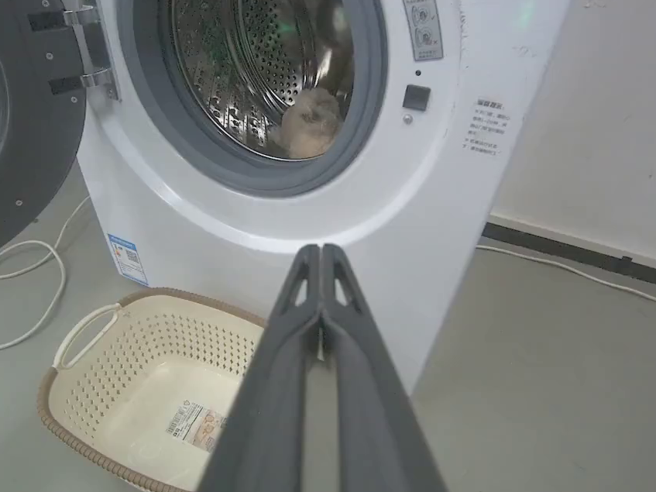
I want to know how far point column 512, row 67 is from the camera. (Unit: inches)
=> 11.7 in
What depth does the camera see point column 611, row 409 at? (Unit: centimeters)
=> 64.8 cm
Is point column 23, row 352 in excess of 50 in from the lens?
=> No
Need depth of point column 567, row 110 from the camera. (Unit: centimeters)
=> 76.0 cm
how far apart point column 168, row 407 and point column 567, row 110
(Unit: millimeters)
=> 916 mm
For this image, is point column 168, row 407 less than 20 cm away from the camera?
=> No
